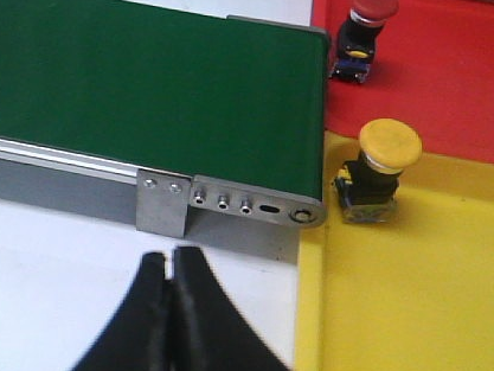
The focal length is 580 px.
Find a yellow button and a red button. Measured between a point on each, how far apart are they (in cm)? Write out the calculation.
Yellow button: at (391, 146), depth ≈ 35.9 cm
Red button: at (373, 1), depth ≈ 44.7 cm
Difference across the image ≈ 11.0 cm
Depth difference = 44.7 - 35.9 = 8.8 cm
Straight-line distance = sqrt(difference across the image^2 + depth difference^2) = sqrt(11.0^2 + 8.8^2) = 14.1 cm
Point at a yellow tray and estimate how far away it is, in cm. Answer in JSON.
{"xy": [423, 320], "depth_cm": 36.7}
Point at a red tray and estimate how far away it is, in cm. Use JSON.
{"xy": [462, 61], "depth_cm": 52.2}
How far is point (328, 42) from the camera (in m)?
0.432
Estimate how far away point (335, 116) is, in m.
0.470
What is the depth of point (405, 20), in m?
0.555
